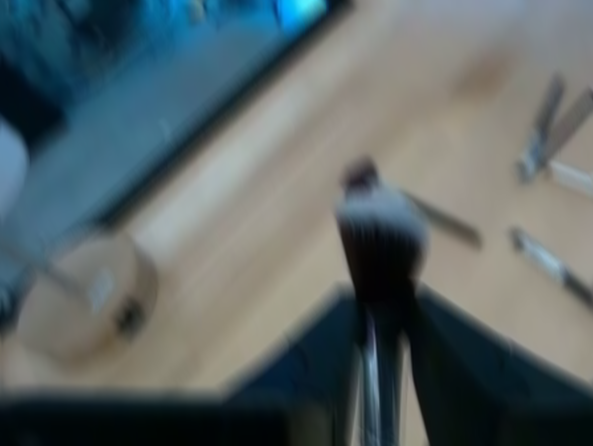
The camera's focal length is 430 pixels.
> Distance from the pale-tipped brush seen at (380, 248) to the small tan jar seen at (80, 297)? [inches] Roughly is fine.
Around 17 inches
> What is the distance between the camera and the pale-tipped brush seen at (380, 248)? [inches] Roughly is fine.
Around 4 inches
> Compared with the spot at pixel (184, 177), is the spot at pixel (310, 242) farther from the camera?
Nope
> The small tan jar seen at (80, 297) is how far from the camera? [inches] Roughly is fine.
Around 18 inches
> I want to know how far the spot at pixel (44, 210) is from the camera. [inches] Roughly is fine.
Around 90 inches
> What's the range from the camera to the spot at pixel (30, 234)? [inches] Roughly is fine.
Around 87 inches
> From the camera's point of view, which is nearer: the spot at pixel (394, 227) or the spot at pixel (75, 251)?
The spot at pixel (394, 227)
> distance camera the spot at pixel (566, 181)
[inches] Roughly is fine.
Around 14 inches
